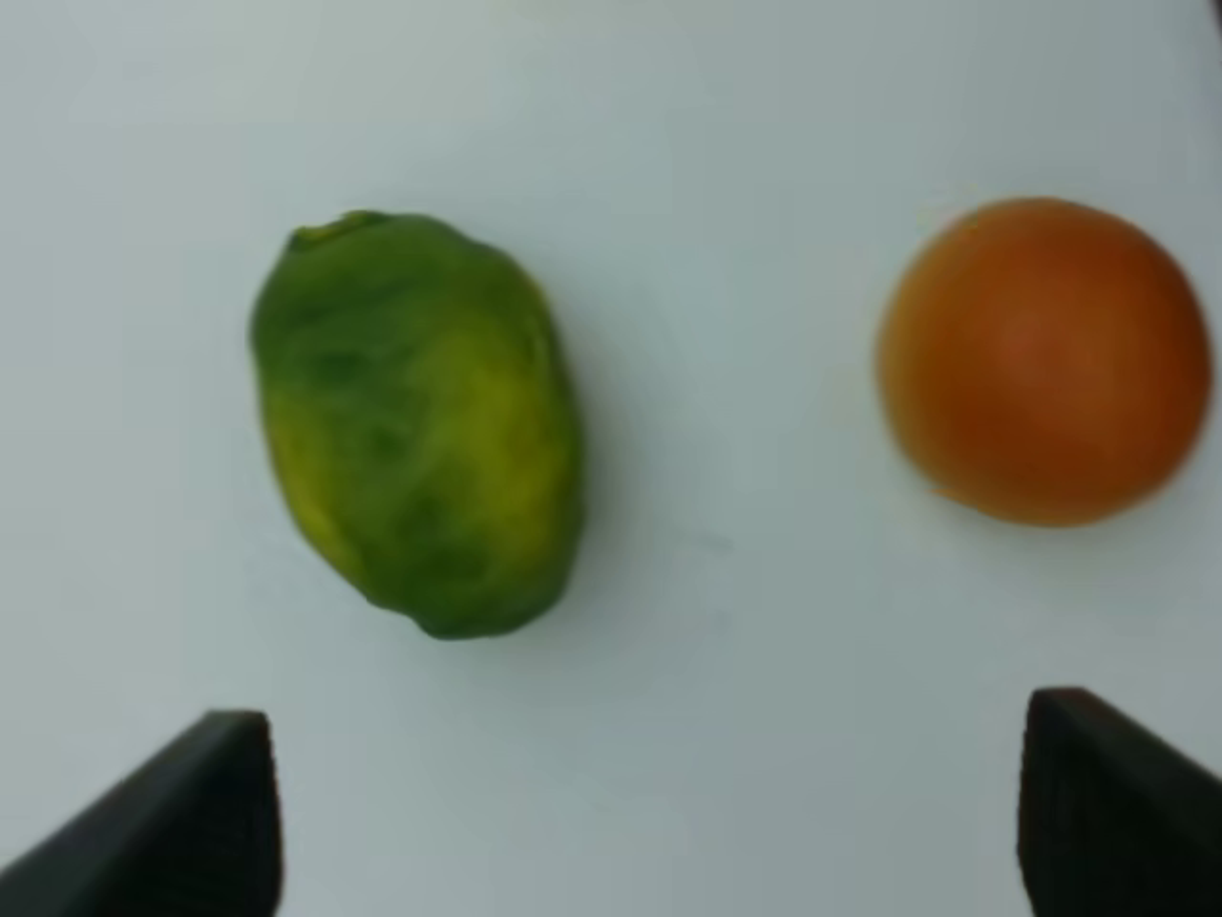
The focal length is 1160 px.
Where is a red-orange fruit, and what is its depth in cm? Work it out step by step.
Location: (1045, 362)
Endpoints: (995, 517), (1097, 210)
Span in pixels = √((1097 − 995)² + (517 − 210)²) = 324 px
True span ≈ 6.4 cm
Distance = focal length × true span / span in pixels = 1160 × 6.4 / 324 = 22.9 cm
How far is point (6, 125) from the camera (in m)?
0.257
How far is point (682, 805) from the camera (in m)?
0.271
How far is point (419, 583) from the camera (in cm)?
20.3
